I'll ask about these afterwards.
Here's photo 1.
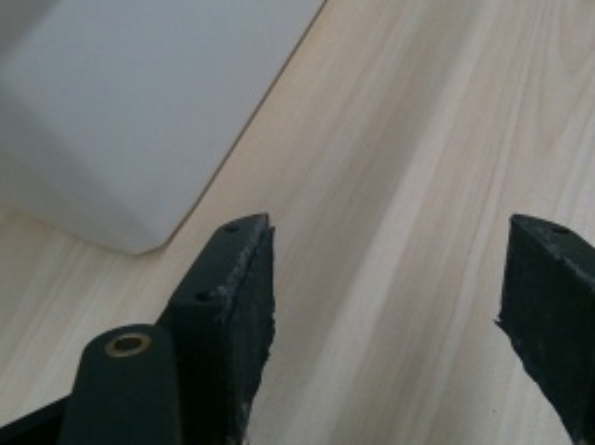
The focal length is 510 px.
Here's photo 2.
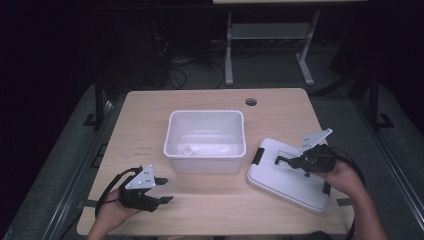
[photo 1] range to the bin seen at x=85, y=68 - 12.2 cm
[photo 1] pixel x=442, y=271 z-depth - 17.4 cm
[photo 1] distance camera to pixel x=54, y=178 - 13.5 cm
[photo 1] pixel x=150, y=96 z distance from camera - 14.6 cm
